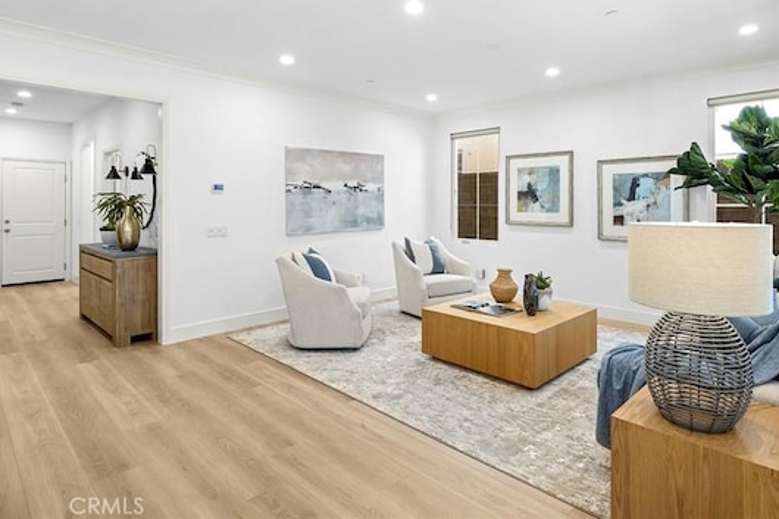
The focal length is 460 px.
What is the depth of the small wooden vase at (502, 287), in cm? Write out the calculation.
Edge pixels: (503, 267), (503, 303)
Real size ≈ 31.8 cm
Size in the image = 303 − 267 = 36 px
Depth = focal length × real size ÷ size in the image = 460 × 31.8 ÷ 36 = 406.3 cm
